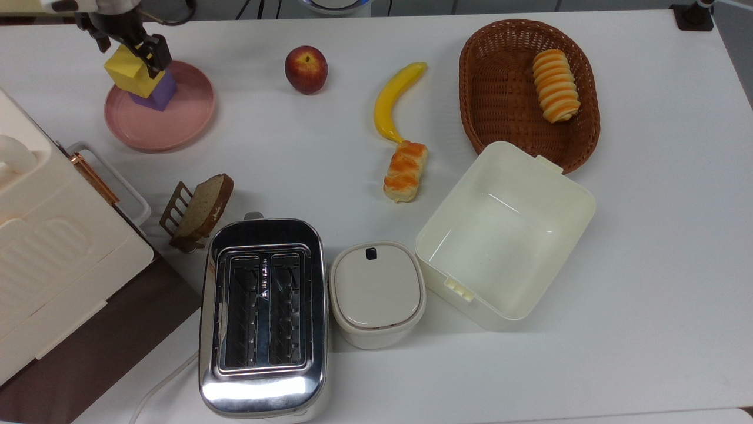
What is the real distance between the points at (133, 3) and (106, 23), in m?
0.054
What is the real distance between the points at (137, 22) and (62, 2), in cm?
10.6
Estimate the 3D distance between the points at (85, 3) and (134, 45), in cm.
12.3
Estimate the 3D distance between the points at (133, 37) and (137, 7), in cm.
5.4
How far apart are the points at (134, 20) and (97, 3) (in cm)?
7.0
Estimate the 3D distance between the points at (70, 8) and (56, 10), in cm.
1.8
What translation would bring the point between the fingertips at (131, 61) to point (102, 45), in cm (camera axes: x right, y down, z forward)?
-3.7, -2.1, -2.2
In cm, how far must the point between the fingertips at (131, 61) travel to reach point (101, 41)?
5.2
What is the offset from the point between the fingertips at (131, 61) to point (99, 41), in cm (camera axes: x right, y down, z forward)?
-3.5, -2.2, -3.6
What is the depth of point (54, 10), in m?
0.696
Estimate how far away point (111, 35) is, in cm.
76.9
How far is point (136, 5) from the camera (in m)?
0.754
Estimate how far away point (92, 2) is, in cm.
69.6
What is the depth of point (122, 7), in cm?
72.0
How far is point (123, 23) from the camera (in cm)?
75.5
